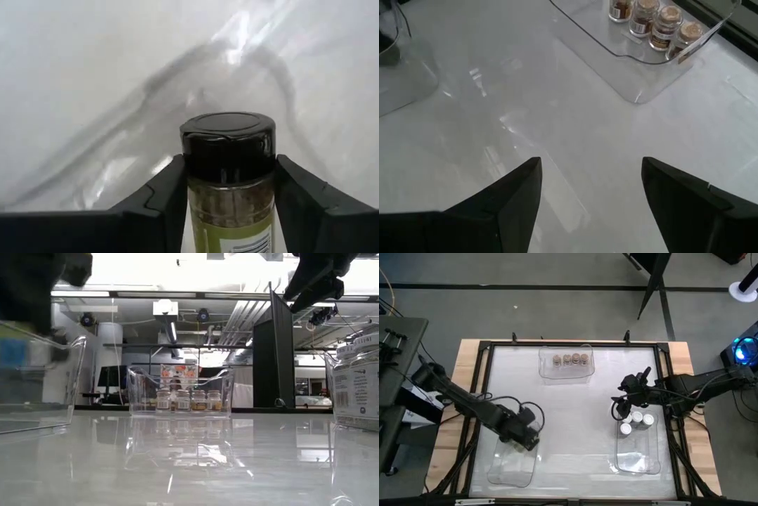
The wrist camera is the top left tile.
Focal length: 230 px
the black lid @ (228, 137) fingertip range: 3 centimetres
